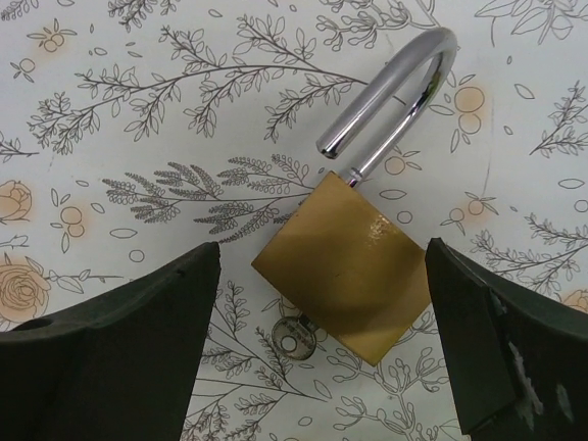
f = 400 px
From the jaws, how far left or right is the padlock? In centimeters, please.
For the padlock: 0.6 centimetres right.
